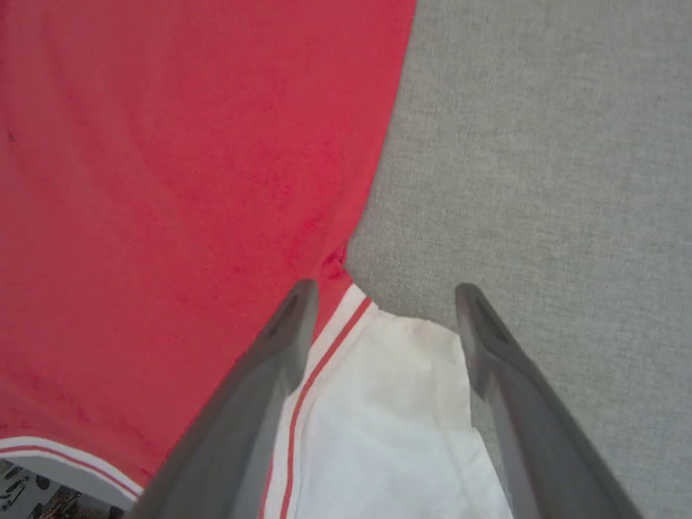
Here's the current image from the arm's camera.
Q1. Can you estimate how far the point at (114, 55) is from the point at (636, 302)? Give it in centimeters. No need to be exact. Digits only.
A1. 31

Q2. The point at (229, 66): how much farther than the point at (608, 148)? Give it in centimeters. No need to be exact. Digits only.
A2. 4

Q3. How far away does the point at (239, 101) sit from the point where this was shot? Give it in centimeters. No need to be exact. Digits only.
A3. 19

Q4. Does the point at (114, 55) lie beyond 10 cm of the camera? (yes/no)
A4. yes

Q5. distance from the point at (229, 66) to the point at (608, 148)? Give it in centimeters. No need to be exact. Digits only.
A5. 20

